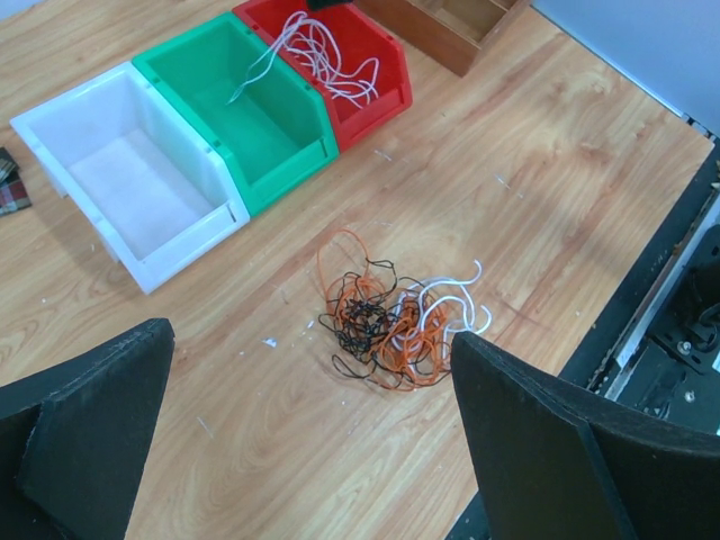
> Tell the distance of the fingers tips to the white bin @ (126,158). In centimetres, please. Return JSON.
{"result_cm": 42.0}
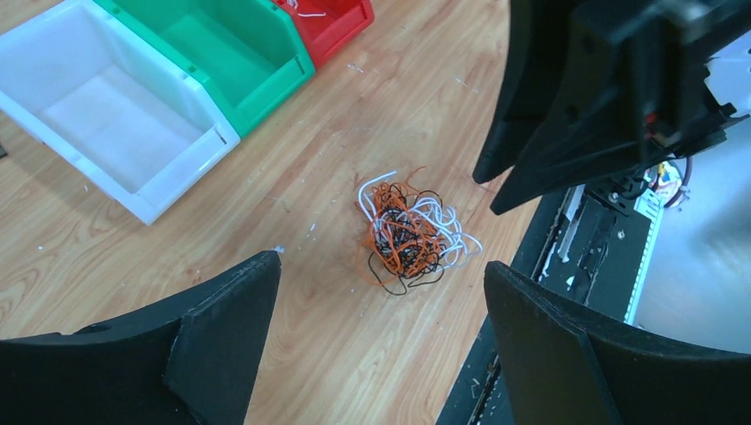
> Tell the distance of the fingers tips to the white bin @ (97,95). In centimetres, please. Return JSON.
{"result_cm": 41.1}
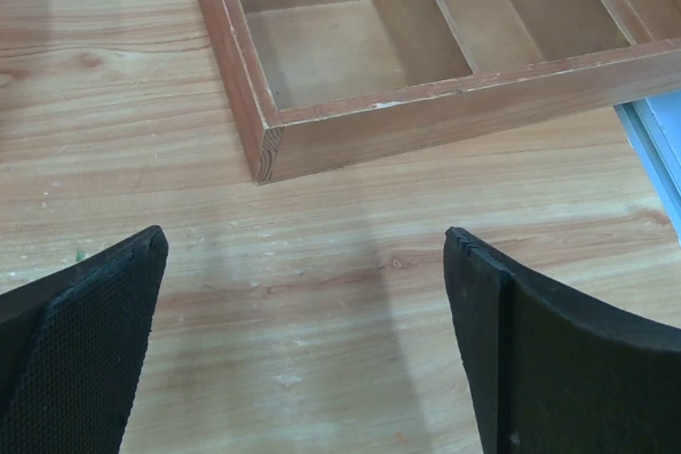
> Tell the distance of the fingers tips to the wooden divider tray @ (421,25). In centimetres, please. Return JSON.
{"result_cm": 12.5}
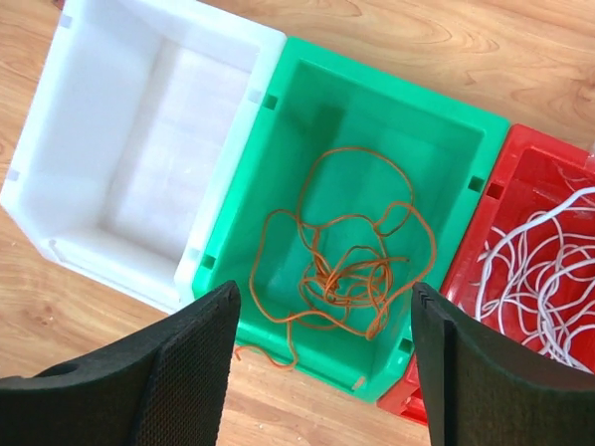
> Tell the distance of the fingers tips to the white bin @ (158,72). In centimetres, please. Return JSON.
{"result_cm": 23.9}
